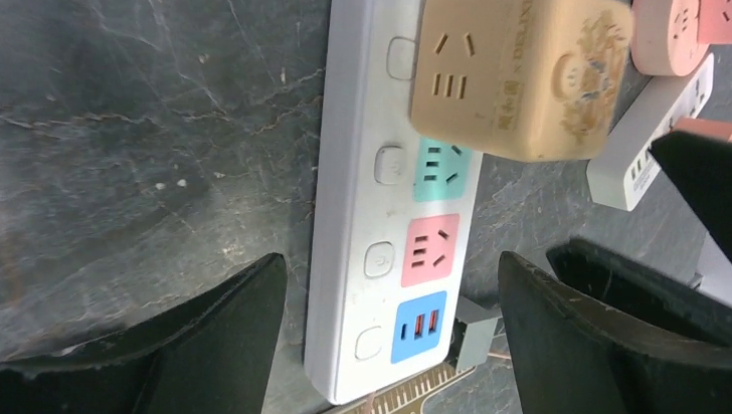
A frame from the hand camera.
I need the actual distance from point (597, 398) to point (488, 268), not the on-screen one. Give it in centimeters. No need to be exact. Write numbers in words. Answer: Twenty-three centimetres
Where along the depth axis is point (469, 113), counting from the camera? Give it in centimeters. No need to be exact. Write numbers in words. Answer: Fifteen centimetres
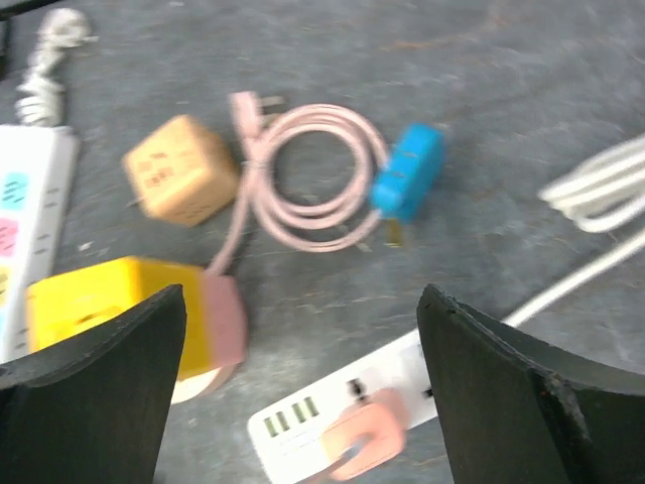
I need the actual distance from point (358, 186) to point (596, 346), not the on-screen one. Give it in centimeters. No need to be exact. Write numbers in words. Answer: Eighteen centimetres
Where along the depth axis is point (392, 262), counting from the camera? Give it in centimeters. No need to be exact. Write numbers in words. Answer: Thirty centimetres
